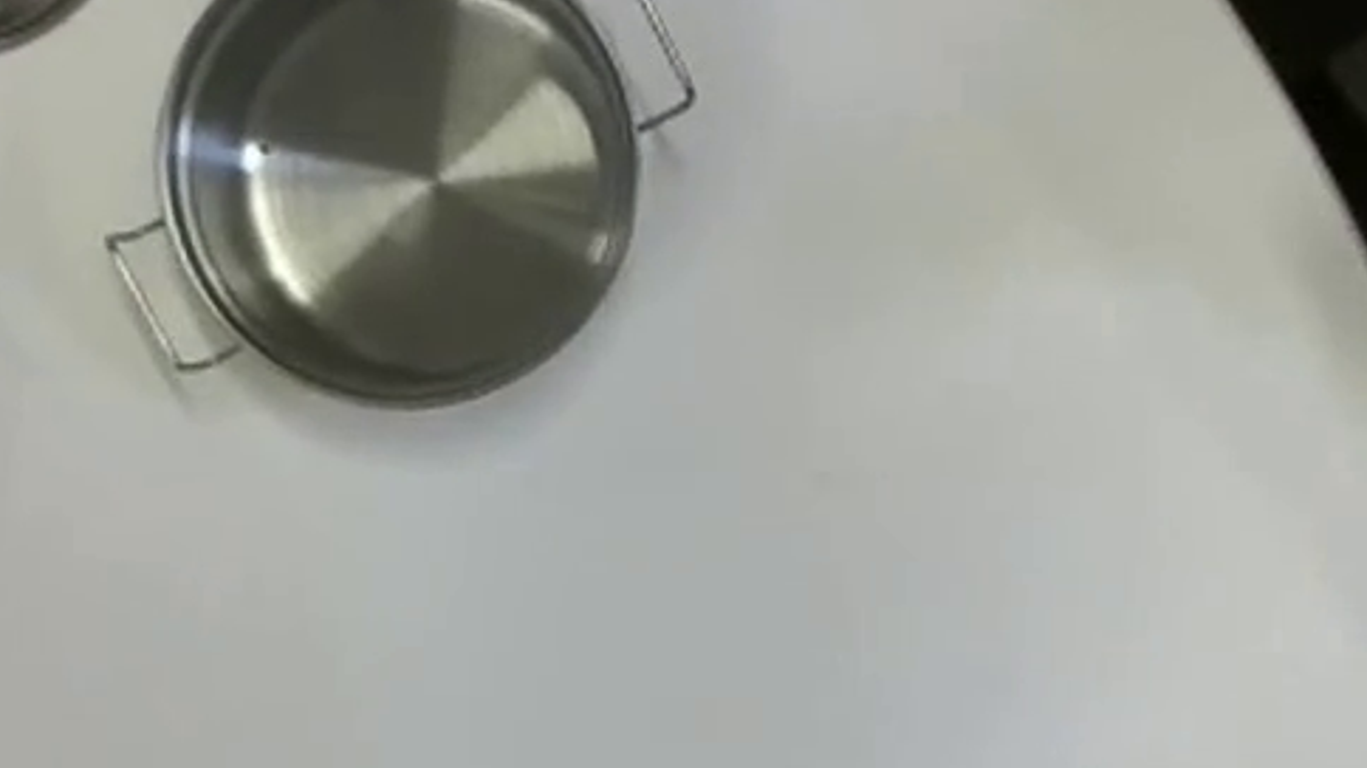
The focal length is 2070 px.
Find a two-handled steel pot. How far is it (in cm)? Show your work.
Pixel: (408, 168)
Endpoints: (163, 117), (633, 213)
Span in the image = sqrt((633 - 163)^2 + (213 - 117)^2) = 480 px
True span ≈ 10.2 cm
Depth = focal length * true span / span in the image = 2070 * 10.2 / 480 = 44.0 cm
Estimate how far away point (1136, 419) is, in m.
0.464
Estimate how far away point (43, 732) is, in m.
0.491
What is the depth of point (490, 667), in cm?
48.2
